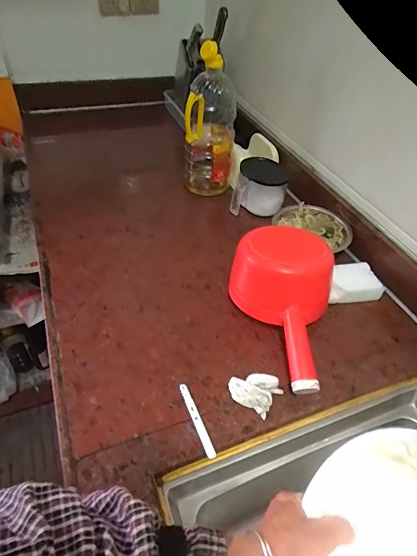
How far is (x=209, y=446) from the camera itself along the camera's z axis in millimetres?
470

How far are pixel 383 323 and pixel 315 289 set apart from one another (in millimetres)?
164

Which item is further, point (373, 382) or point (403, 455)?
point (373, 382)

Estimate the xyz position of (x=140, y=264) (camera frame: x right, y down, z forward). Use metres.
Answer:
(-0.127, -0.025, 0.695)

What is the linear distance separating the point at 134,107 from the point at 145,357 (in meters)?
1.12

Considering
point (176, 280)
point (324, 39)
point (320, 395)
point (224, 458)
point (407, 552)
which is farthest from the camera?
point (324, 39)

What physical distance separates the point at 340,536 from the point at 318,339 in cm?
32.8

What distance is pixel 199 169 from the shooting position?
0.96 metres

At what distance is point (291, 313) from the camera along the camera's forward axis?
568mm

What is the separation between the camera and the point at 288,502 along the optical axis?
0.34 meters

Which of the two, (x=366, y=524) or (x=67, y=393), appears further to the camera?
(x=67, y=393)

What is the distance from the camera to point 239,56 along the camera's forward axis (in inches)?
44.59

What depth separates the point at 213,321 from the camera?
61.3 centimetres

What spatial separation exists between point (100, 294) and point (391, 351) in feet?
1.59

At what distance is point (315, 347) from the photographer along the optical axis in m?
0.59

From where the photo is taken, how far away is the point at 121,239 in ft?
2.45

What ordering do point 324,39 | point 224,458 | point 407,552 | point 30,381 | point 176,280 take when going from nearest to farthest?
point 407,552, point 224,458, point 176,280, point 324,39, point 30,381

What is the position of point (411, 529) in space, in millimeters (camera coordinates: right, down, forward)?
(168, 209, 311)

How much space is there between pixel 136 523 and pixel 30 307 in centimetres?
93.9

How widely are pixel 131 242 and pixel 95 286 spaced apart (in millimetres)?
135

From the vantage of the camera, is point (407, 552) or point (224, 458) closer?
point (407, 552)

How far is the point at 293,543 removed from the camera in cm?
29.9

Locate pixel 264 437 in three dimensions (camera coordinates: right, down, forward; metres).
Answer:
(0.074, 0.211, 0.496)
